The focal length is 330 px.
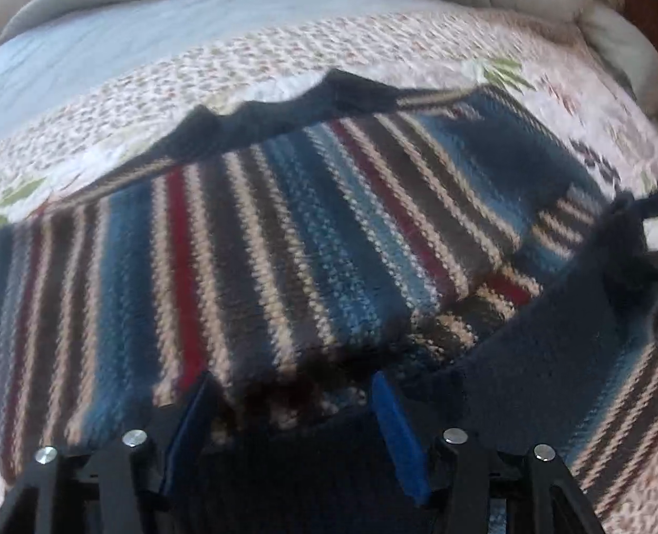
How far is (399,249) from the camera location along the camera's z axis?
178mm

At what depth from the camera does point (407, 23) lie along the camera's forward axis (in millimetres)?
369

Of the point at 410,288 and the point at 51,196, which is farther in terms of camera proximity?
the point at 51,196

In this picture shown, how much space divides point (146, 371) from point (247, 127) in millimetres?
189

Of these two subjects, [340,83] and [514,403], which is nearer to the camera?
[514,403]

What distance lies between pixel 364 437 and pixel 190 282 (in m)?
0.121

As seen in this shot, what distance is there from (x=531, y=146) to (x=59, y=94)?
2.021 feet

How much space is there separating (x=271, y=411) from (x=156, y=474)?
86 mm

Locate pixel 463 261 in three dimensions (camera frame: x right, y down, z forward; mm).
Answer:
(78, -4, 175)

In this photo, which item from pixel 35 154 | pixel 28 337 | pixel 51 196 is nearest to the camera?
pixel 28 337

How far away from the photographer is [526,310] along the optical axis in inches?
6.67

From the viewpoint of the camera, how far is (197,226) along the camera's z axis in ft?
0.596

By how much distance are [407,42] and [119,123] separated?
35.5cm

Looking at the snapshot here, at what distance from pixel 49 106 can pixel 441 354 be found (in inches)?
22.12

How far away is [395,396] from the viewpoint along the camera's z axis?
9.6cm

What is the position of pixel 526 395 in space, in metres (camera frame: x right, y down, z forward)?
(0.115, 0.069, 0.148)

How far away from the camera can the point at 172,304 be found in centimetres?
15.6

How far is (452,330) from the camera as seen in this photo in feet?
0.532

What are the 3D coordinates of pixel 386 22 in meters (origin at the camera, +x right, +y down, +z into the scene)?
(0.095, -0.357, 0.369)

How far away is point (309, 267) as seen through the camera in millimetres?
170

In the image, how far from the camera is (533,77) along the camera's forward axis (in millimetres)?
325

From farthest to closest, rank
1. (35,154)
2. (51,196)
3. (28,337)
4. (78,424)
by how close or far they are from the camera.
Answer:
(35,154)
(51,196)
(28,337)
(78,424)

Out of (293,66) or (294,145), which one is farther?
(293,66)
